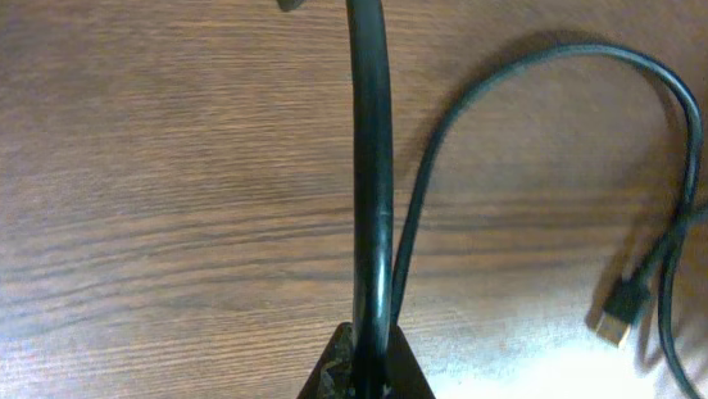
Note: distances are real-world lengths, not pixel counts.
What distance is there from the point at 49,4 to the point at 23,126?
4.1 cm

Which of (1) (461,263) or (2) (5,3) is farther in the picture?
(1) (461,263)

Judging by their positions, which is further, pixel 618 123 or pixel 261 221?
pixel 618 123

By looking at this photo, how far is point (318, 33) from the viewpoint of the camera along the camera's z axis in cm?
15.8

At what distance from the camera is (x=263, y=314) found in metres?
0.17

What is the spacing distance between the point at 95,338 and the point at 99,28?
0.11 metres

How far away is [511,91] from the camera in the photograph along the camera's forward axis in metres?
0.18

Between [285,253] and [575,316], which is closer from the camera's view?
[285,253]

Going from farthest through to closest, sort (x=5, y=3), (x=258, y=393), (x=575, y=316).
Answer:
(x=575, y=316) > (x=258, y=393) > (x=5, y=3)

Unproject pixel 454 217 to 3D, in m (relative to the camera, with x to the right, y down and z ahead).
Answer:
(0.044, 0.008, 0.181)

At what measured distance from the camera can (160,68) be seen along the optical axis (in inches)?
5.94

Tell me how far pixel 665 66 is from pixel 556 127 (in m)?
0.06

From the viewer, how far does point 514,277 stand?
0.19 meters

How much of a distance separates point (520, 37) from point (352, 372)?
15.8 cm

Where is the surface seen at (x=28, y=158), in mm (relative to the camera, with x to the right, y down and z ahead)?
(-112, -14, 148)

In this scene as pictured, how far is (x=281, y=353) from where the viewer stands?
17.7cm

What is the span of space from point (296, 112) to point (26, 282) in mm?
115

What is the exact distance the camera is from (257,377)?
177 mm

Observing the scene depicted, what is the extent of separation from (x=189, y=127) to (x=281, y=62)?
42mm

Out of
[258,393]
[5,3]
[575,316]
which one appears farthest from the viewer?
[575,316]

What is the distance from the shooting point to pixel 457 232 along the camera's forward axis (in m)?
0.18

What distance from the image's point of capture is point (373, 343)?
0.08 meters

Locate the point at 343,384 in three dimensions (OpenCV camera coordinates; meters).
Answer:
(-0.002, 0.029, 0.066)
